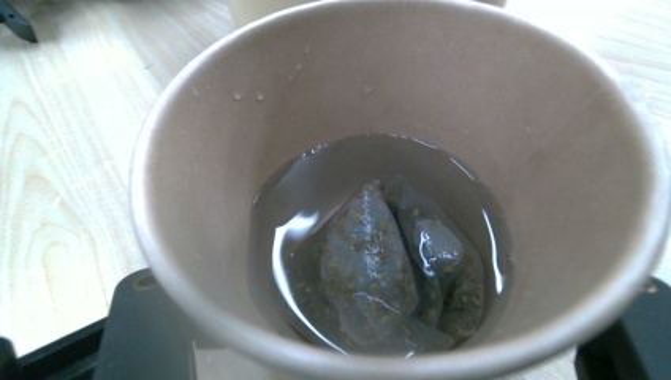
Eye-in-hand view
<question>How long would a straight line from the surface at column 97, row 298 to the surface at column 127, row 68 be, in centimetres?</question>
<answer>16.6 centimetres</answer>
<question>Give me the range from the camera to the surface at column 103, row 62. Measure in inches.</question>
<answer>9.3 inches</answer>
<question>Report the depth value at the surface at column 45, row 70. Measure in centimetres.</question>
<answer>23.5 centimetres</answer>
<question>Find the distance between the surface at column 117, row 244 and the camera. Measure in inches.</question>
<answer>5.4 inches</answer>
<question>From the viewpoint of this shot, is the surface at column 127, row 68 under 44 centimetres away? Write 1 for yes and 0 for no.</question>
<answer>1</answer>
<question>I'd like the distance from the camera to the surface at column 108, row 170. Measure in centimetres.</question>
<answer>16.6 centimetres</answer>
